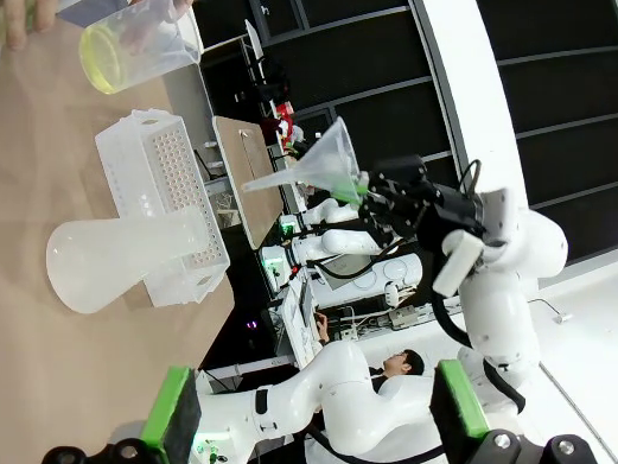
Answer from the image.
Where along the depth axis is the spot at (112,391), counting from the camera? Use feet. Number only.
1.4
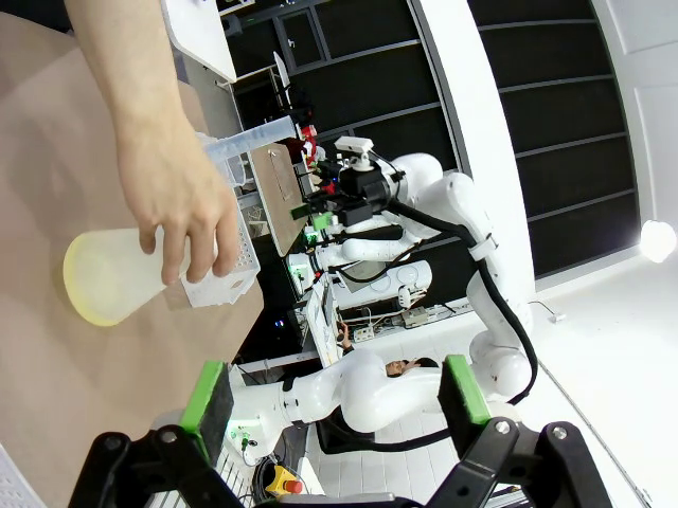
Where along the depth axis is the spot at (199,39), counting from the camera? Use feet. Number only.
3.2
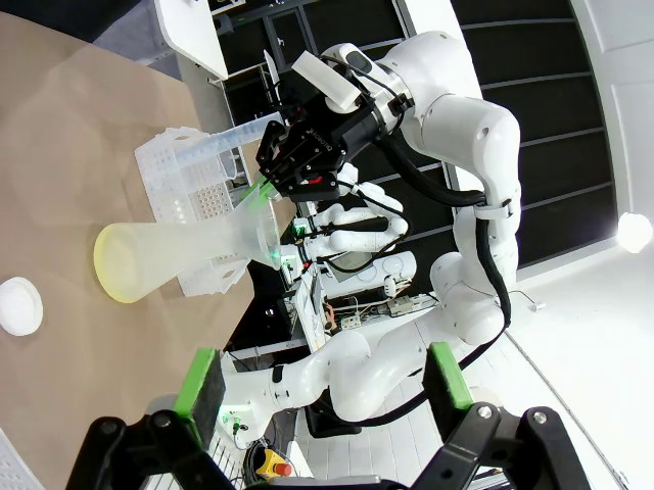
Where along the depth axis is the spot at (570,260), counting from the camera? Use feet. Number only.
15.5
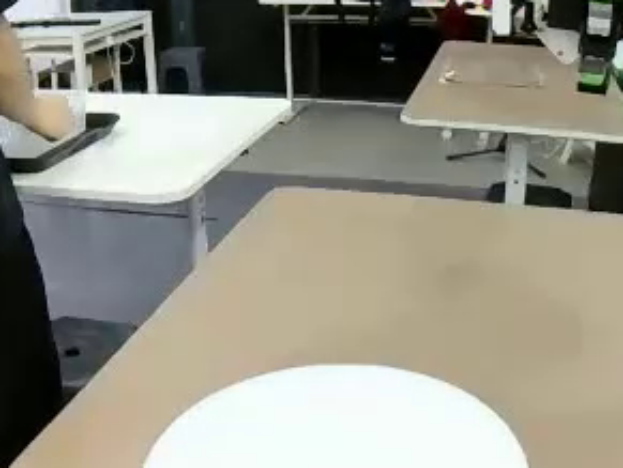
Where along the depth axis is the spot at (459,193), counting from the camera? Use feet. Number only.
10.9
